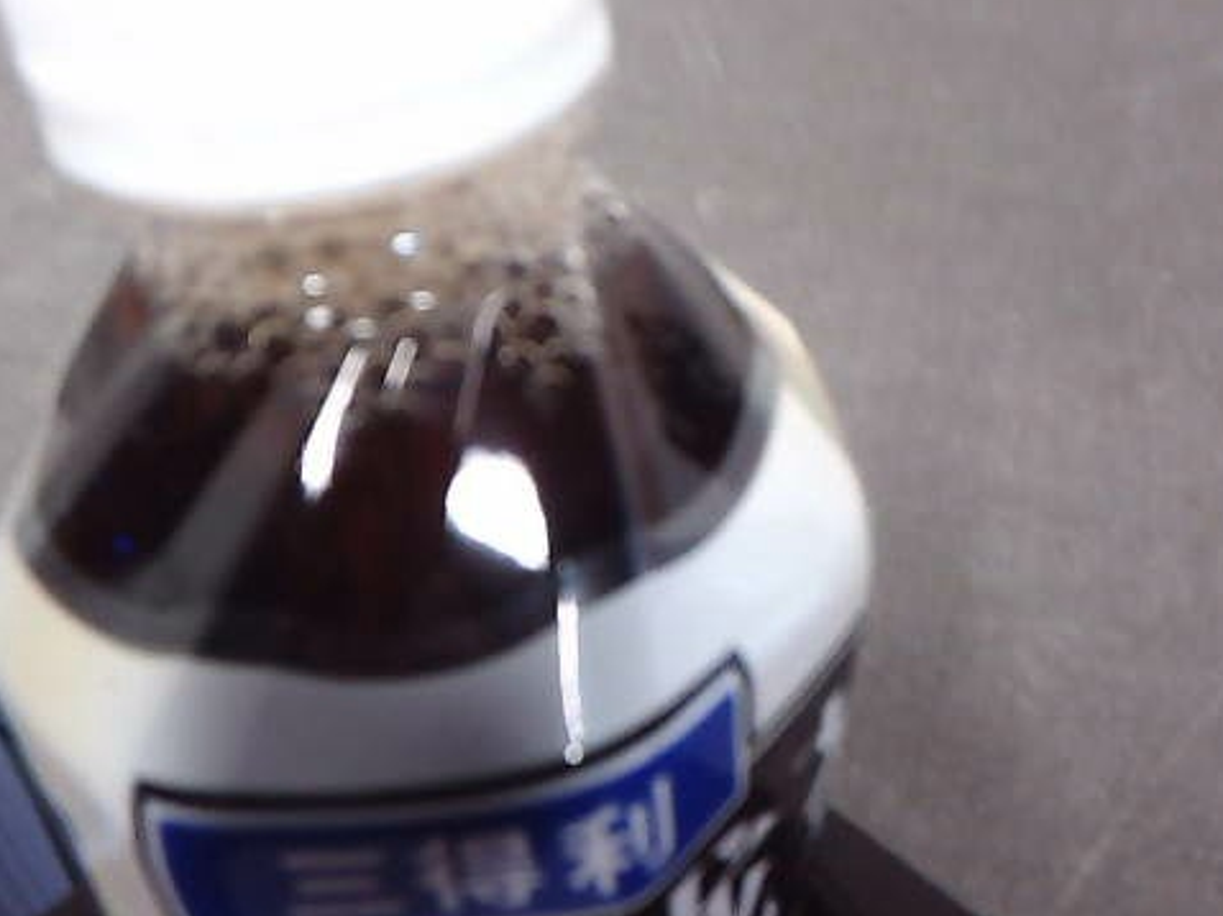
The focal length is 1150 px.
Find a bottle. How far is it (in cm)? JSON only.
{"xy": [420, 594], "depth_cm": 6.8}
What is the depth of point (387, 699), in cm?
6.7
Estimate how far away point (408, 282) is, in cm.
6.9
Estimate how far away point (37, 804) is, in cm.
14.5
